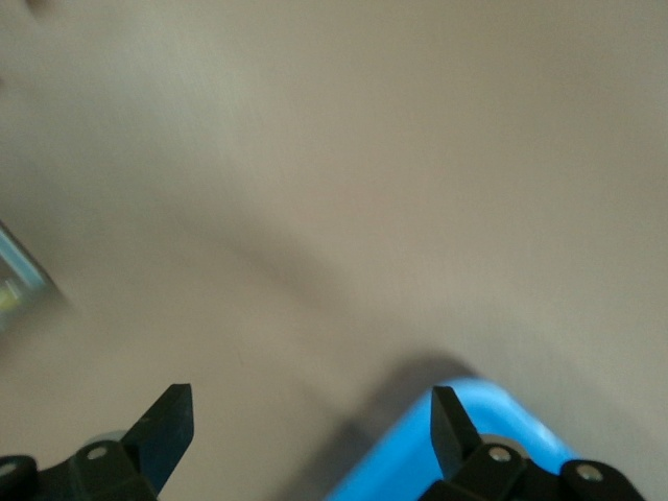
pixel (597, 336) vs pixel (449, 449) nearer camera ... pixel (449, 449)
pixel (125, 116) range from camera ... 24 cm
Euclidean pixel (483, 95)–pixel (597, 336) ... 17 cm
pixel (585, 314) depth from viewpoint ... 26 cm
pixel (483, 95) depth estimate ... 25 cm
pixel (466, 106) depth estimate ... 25 cm
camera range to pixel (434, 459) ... 26 cm
